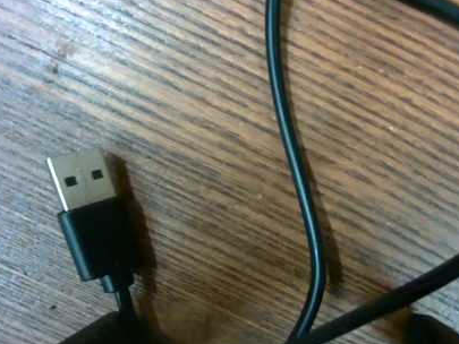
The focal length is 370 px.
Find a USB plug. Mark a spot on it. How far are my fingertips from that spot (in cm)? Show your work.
Where the fingertips would meet: at (270, 332), depth: about 9.5 cm
USB plug: at (95, 222), depth: about 8.9 cm
Forward = object depth - fingertip depth = 8.9 - 9.5 = -0.6 cm
Right of the fingertips: about -4.2 cm
Down from the fingertips: about -2.9 cm
Straight-line distance = sqrt(forward^2 + right^2 + down^2) = sqrt((-0.6)^2 + (-4.2)^2 + (-2.9)^2) = 5.1 cm
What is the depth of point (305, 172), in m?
0.093
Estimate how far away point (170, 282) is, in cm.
9.7
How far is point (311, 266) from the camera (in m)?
0.096
